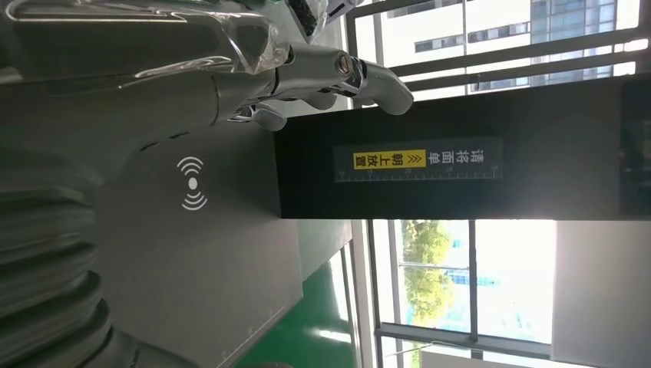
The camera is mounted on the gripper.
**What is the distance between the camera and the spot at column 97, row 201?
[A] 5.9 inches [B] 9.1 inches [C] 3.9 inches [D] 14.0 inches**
B

